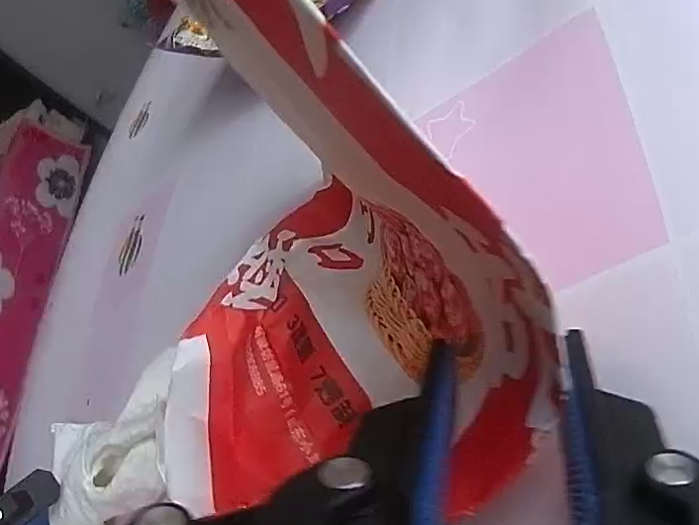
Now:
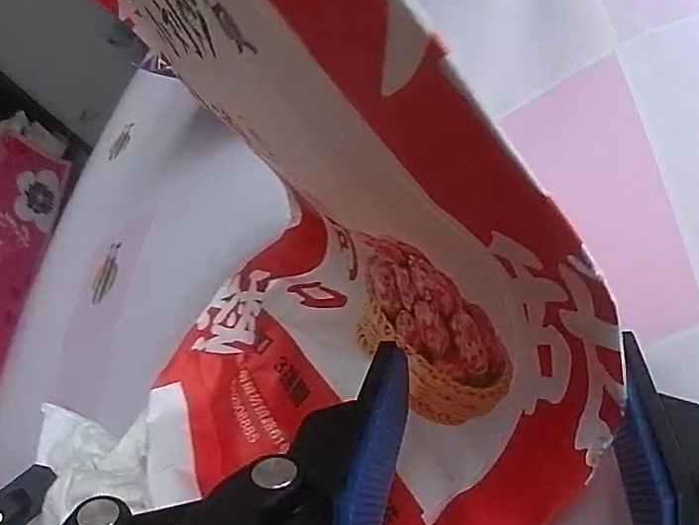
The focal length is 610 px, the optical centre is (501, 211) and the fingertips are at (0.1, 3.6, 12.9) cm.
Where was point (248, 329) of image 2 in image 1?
[272, 286]
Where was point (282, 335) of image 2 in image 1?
[296, 294]
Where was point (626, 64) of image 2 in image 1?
[603, 18]
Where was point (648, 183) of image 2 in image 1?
[618, 129]
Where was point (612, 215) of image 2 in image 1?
[582, 160]
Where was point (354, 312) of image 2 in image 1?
[368, 274]
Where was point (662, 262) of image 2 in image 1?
[630, 197]
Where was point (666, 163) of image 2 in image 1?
[637, 110]
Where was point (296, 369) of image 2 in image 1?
[305, 327]
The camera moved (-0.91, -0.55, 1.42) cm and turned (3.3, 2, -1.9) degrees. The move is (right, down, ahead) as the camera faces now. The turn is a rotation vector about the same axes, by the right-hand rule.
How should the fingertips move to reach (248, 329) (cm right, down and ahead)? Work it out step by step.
In image 1: (272, 286)
Lens distortion: too large to triangulate
Depth by eye ≈ 17.7 cm
Right of the camera ≈ -8.0 cm
Down from the camera ≈ 3.7 cm
Offset = (right, down, depth) - fingertips = (-8.0, 3.7, 17.7) - (0.1, 3.6, 12.9) = (-8.1, 0.1, 4.8) cm
If I closed now, would that point be between the fingertips? no
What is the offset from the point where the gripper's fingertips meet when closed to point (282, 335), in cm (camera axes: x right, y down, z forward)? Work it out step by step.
In image 1: (296, 294)
Lens distortion: too large to triangulate
Depth by eye ≈ 17.0 cm
Right of the camera ≈ -6.5 cm
Down from the camera ≈ 3.7 cm
Offset = (right, down, depth) - fingertips = (-6.5, 3.7, 17.0) - (0.1, 3.6, 12.9) = (-6.6, 0.1, 4.1) cm
If I closed now, would that point be between the fingertips? no
